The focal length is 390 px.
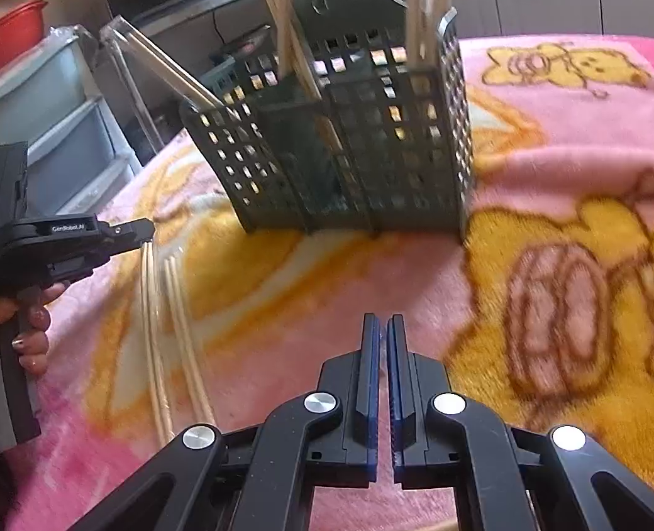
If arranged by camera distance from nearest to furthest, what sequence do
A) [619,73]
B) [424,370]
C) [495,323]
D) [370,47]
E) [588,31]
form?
[424,370] < [495,323] < [370,47] < [619,73] < [588,31]

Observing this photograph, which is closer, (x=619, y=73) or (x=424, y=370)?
(x=424, y=370)

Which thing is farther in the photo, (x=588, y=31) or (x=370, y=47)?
(x=588, y=31)

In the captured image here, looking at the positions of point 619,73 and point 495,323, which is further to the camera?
point 619,73

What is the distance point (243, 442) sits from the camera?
7.9 centimetres

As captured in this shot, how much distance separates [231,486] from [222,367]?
0.485 feet

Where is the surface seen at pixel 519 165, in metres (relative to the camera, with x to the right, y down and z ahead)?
(0.131, -0.068, 0.236)

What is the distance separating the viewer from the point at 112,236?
275 mm

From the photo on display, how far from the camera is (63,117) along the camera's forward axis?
2.125 ft

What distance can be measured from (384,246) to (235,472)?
0.602 ft

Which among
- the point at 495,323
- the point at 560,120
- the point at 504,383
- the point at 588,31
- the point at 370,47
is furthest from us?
the point at 588,31

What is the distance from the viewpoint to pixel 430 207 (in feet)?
0.714

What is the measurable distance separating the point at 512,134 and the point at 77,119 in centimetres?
82.2

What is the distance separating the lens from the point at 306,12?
21.8 centimetres

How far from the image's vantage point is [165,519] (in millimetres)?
51

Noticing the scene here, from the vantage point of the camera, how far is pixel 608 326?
0.144m

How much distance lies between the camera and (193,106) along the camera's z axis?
0.233 m

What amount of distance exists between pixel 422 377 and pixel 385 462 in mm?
76

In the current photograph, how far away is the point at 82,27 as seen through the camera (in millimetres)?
602

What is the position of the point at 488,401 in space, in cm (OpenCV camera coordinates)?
(6.6, 5.9, 14.7)

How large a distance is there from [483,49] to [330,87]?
0.410 metres

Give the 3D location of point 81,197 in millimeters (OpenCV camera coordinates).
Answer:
(-557, -136, 729)

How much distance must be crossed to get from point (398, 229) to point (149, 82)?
1.172 m
